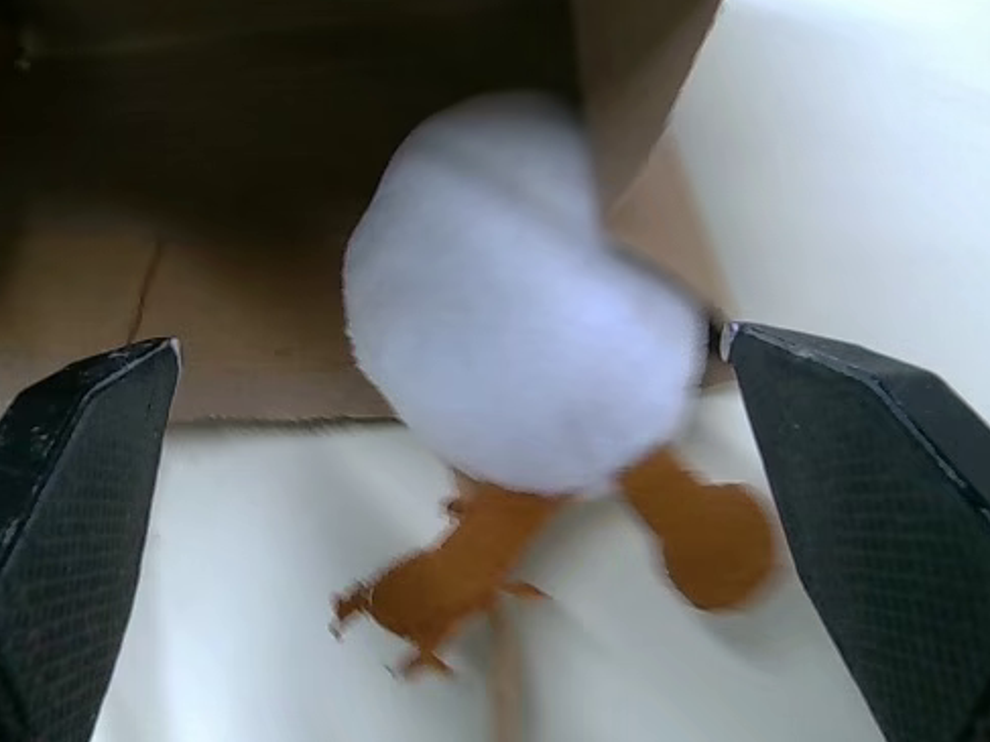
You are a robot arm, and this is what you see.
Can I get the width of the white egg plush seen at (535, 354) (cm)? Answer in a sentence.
The white egg plush seen at (535, 354) has a width of 4.3 cm.

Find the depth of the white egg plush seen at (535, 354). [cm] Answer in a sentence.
The range from the camera to the white egg plush seen at (535, 354) is 11.7 cm.

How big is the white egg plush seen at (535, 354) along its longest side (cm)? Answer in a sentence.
The object referred to as the white egg plush seen at (535, 354) is roughly 6.4 cm long.

